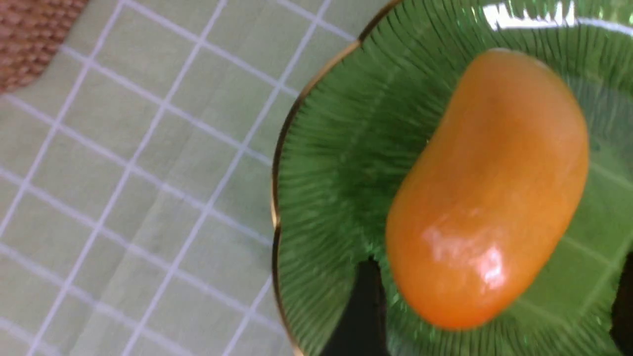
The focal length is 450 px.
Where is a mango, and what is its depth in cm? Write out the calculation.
Pixel: (489, 188)
Endpoints: (422, 317), (556, 77)
Size in the image = sqrt((556 - 422)^2 + (317 - 77)^2) = 275 px
Physical size ≈ 10.2 cm
Distance from the camera = focal length * physical size / size in the image = 450 * 10.2 / 275 = 16.7 cm
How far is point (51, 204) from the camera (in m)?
0.248
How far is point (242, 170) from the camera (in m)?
0.238
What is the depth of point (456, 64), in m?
0.216
